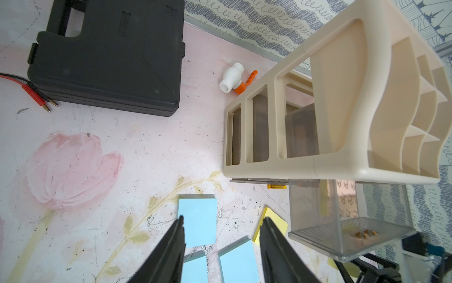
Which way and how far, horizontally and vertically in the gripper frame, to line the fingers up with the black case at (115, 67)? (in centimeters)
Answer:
You'd move 15.9 cm left and 6.9 cm up.
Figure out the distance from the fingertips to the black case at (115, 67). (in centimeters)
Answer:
Looks like 25.7 cm.
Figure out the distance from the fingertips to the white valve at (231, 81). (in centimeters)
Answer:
Looks like 32.8 cm.
